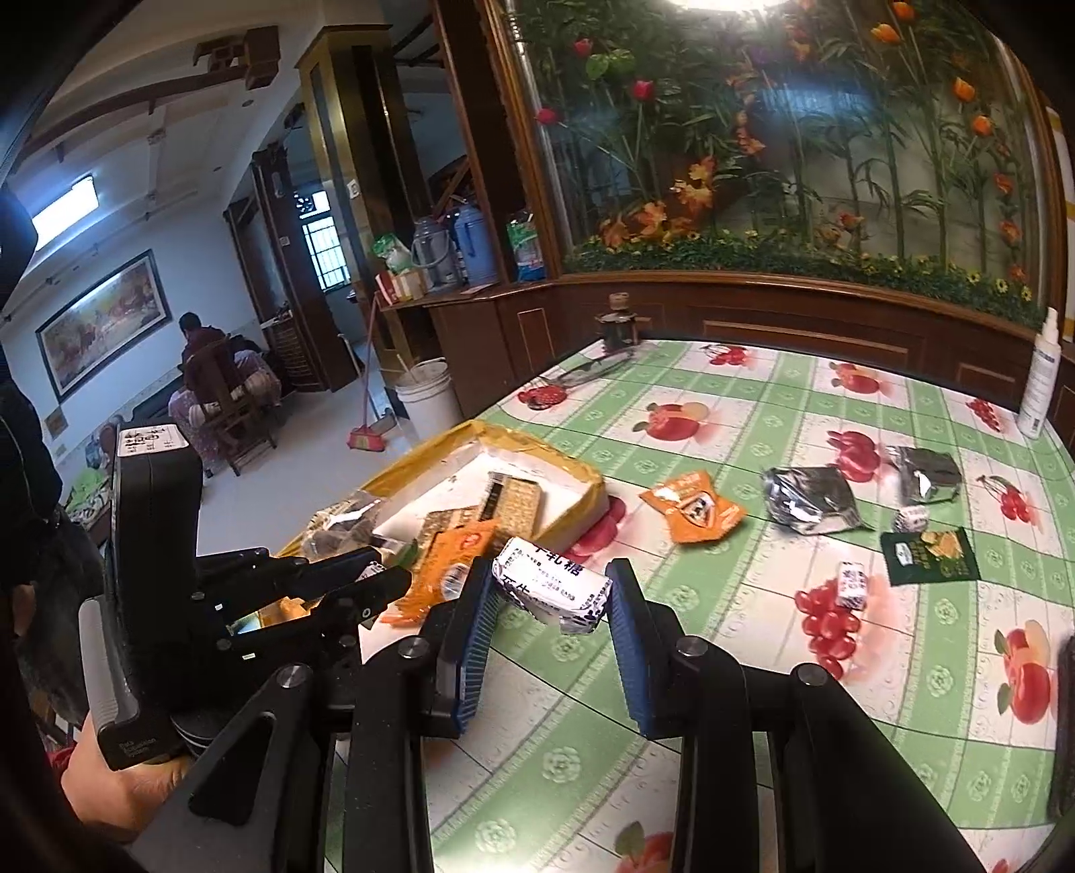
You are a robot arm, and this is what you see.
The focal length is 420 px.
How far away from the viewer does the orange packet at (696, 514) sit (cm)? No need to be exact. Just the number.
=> 30
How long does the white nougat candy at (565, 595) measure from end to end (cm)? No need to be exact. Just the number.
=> 3
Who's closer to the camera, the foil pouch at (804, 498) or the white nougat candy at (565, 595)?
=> white nougat candy
